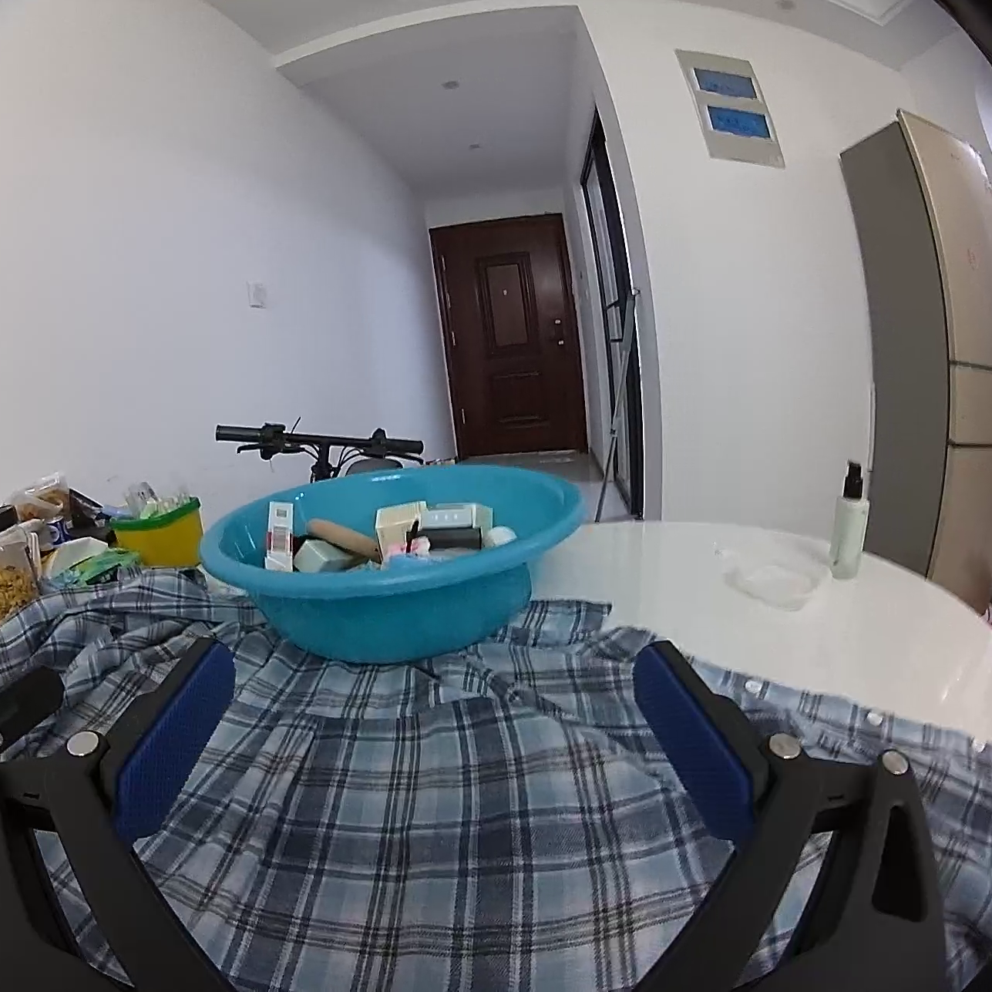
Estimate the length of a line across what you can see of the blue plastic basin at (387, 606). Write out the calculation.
True size ≈ 21.4 cm
Edges: (236, 588), (557, 543)
Size in pixels = √((557 − 236)² + (588 − 543)²) = 324 px
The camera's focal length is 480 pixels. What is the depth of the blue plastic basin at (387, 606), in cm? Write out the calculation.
Distance from the camera = focal length × true size / size in pixels = 480 × 21.4 / 324 = 31.7 cm
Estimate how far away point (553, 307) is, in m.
3.770
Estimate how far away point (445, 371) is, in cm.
405.6
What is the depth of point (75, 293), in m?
0.696
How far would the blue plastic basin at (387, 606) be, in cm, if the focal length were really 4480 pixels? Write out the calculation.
Distance from the camera = focal length × true size / size in pixels = 4480 × 21.4 / 324 = 295.9 cm
